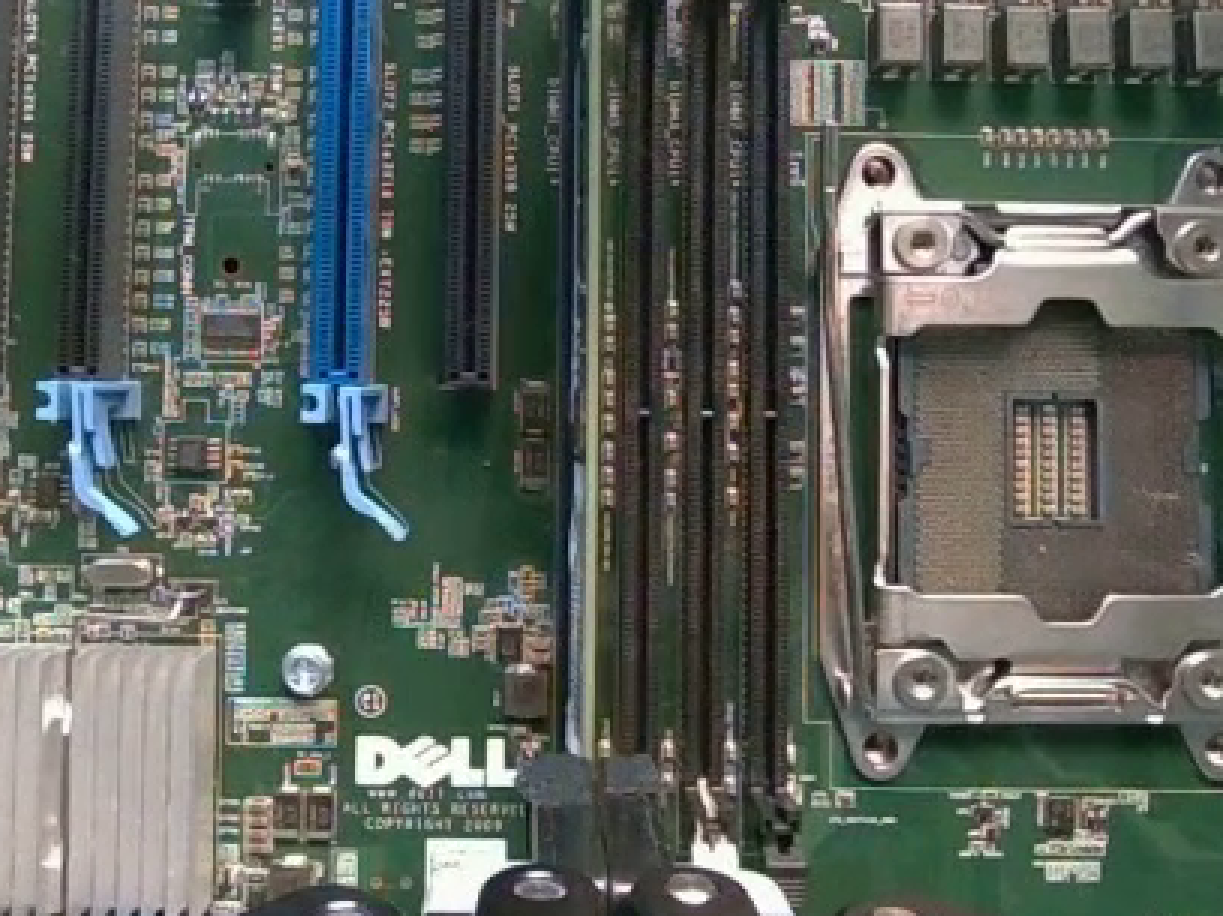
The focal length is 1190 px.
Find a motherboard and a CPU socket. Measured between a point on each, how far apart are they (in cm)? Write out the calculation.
Motherboard: pixel (428, 211), depth ≈ 19.6 cm
CPU socket: pixel (1056, 458), depth ≈ 19.2 cm
Gap in the image plane ≈ 11.0 cm
Depth gap = 19.6 - 19.2 = 0.4 cm
Total distance = √(gap in the image plane² + depth gap²) = √(11.0² + 0.4²) = 11.0 cm
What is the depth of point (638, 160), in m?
0.195
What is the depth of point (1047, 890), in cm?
19.0
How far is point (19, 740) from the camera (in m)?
0.182
